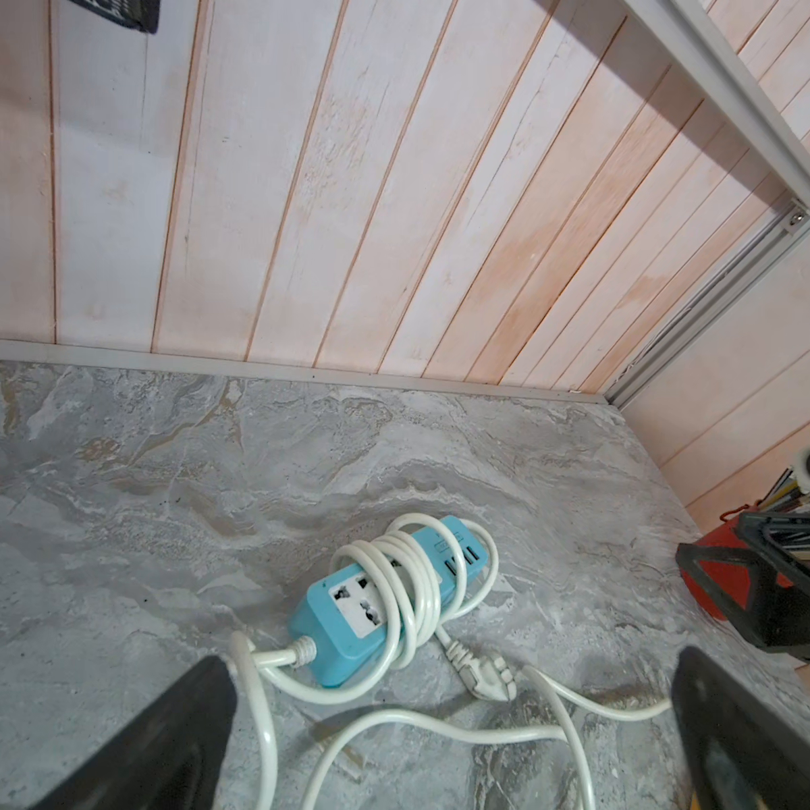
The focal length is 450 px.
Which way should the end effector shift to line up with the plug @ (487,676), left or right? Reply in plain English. From what I can see, right.
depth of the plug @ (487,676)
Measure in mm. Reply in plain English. Maybe 343 mm.
